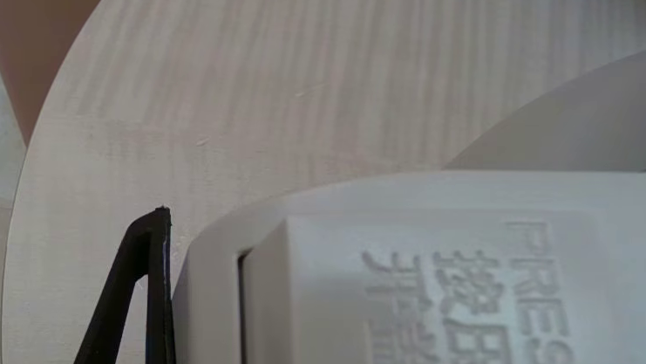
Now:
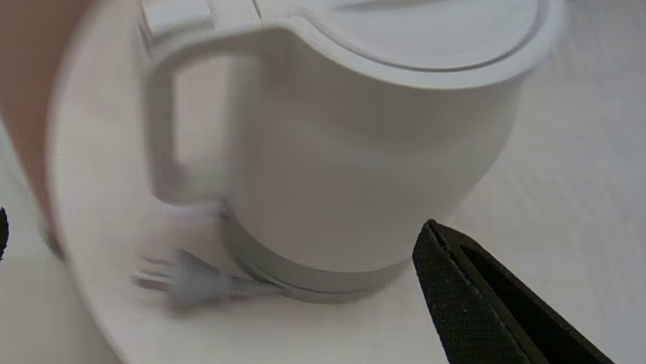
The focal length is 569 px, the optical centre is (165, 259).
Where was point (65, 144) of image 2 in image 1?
[32, 187]
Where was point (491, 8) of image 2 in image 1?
out of view
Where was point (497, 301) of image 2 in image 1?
on the gripper
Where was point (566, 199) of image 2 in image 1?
out of view
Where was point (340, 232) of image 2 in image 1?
out of view
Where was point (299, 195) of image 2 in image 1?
out of view
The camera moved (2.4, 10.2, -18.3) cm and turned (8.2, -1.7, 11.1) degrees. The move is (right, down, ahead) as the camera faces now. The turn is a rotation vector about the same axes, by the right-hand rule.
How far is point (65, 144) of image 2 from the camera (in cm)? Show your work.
In image 1: (32, 187)
Lens distortion: small
Without the rotation = (32, 187) rotated by (-8.2, 1.7, -11.1) degrees = (47, 293)
Disparity in y = 293 - 144 = 149 px
Pixels from centre = 293 - 259 = 34 px
Depth = (focal length * move down - pixels from centre * move ahead) / disparity = (569 * 10.2 - 34 * (-18.3)) / 149 = (5803.8 - (-622.2)) / 149 = 6426 / 149 = 43.1 cm
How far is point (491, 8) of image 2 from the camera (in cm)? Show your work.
In image 1: out of view, so can't triangulate
Depth by eye ≈ 22.6 cm
